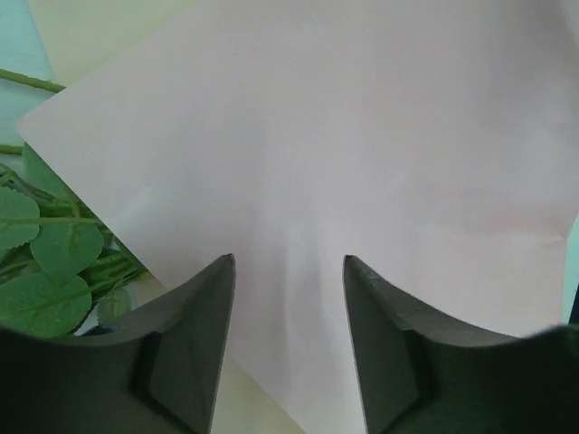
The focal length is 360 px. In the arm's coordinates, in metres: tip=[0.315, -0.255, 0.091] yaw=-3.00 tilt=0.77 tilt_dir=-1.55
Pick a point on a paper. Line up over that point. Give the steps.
Paper: at (290, 136)
Where the gripper would land: (276, 237)
Offset right in the picture ≈ 0.009 m
Offset up in the picture ≈ 0.060 m
Picture right, in the arm's axes = (cos(yaw), sin(yaw)) = (cos(-3.00), sin(-3.00)) = (-0.990, -0.141)
Picture up, in the arm's axes = (-sin(yaw), cos(yaw)) = (0.141, -0.990)
Move = offset right × picture right + offset up × picture up = 0.009 × (-0.990, -0.141) + 0.060 × (0.141, -0.990) = (0.000, -0.061) m
Target = tip + move = (0.315, -0.255) + (0.000, -0.061) = (0.315, -0.316) m
Distance to move = √(0.000² + (-0.061)²) = 0.061 m
Lined up before moving (within 0.02 m)? 0.061 ≥ 0.02, so no
